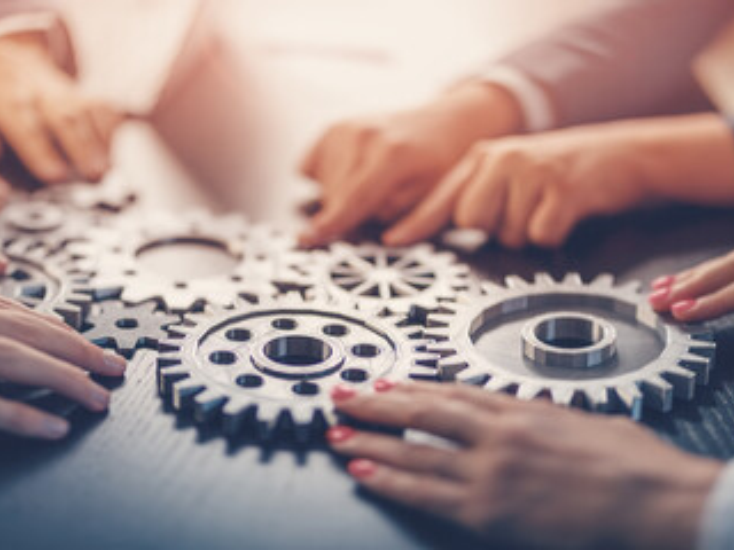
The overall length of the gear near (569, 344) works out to 0.135 m.
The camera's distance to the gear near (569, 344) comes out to 0.782 m.
